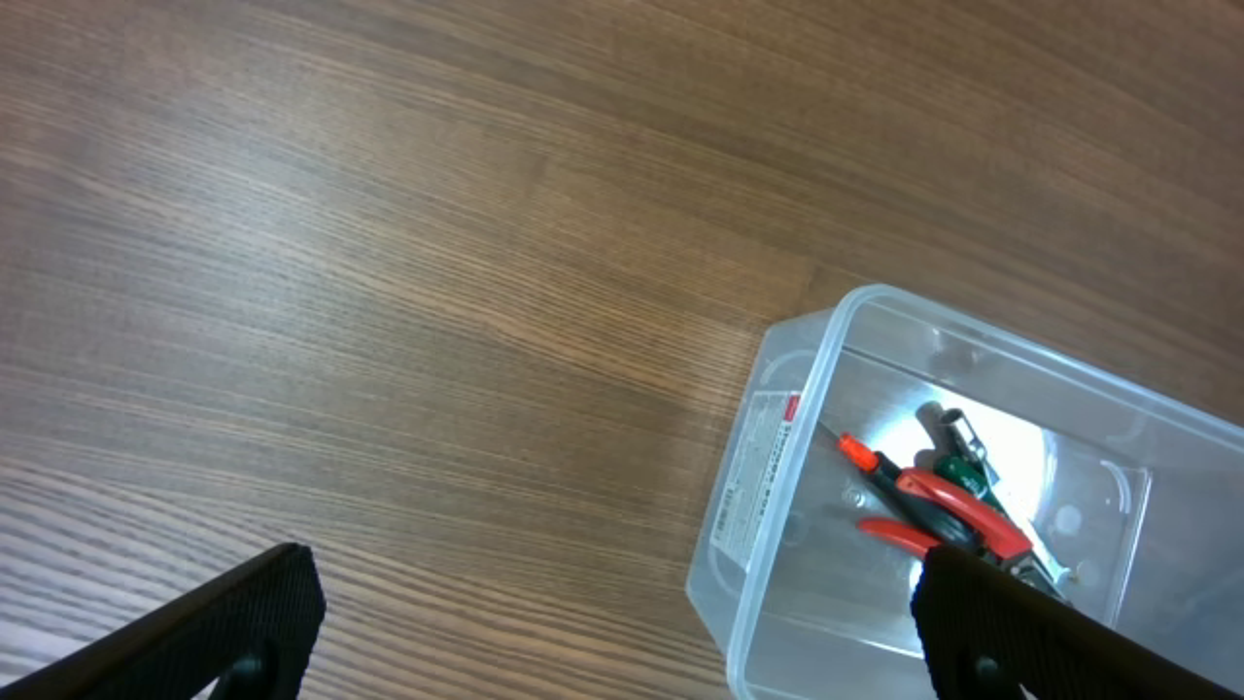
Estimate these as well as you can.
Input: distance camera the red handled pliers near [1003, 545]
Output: 366 millimeters.
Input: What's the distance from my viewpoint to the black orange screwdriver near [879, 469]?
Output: 358 millimeters.
